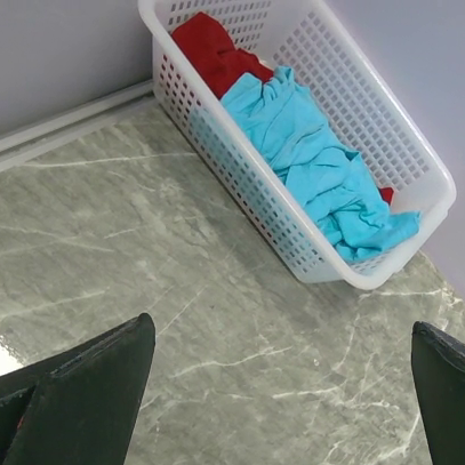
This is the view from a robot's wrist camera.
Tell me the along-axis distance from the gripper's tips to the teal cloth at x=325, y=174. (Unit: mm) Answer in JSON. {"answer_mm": 329}
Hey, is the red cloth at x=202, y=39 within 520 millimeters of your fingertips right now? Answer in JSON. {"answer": true}
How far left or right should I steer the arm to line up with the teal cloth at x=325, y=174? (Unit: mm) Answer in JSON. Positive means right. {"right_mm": 31}
